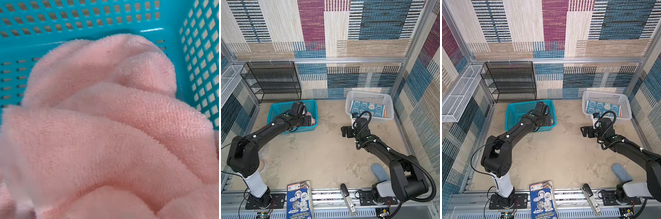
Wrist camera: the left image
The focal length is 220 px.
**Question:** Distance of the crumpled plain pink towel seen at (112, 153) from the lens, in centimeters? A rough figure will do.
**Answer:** 15 cm.

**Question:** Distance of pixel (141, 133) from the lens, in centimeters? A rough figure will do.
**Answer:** 15 cm.

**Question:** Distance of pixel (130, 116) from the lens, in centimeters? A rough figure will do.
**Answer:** 16 cm.

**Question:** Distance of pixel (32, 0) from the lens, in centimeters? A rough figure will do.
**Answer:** 23 cm.

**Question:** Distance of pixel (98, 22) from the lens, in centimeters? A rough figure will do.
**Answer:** 25 cm.

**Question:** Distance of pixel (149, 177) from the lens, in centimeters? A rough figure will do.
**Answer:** 14 cm.

